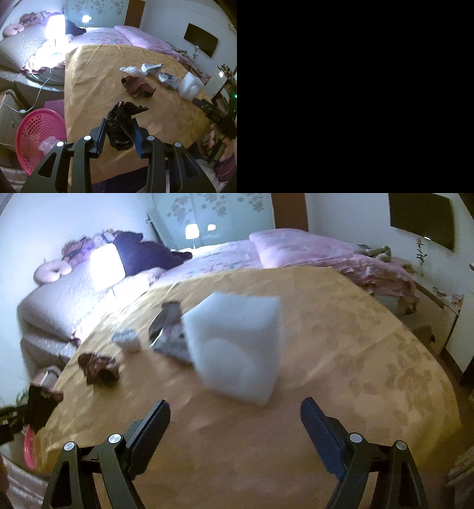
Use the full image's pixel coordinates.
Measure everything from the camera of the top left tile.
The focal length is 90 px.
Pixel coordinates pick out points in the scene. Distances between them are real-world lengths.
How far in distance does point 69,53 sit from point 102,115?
0.34m

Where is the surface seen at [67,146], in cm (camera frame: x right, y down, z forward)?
(-4.8, 4.5, 6.9)

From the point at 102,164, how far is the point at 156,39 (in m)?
1.45

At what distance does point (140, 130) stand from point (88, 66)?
0.757ft

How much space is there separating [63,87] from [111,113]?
25.52 inches

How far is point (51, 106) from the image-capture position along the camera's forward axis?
39.1cm

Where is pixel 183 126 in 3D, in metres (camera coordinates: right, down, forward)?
(0.156, 0.066, 0.173)

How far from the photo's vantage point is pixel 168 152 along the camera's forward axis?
6.1cm

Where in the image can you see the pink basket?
(29, 130)

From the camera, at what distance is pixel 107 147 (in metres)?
0.12

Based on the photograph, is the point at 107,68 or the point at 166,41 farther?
the point at 166,41

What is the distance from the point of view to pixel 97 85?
202 mm

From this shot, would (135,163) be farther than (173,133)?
No

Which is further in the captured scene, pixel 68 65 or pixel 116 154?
pixel 68 65

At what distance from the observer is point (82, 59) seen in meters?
0.27

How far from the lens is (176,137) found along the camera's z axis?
0.15 meters

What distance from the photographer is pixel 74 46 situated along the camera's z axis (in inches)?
28.05

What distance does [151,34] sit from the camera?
9.087ft
